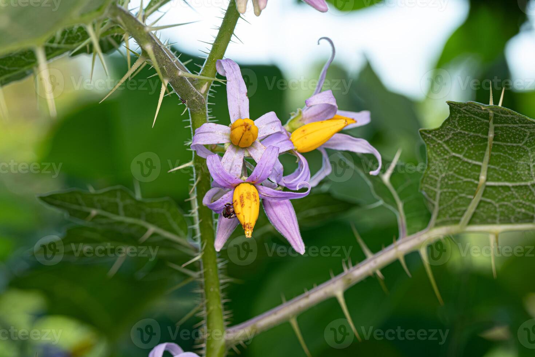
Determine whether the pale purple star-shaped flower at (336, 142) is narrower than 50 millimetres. yes
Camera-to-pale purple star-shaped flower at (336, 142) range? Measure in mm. It's 105 millimetres away.
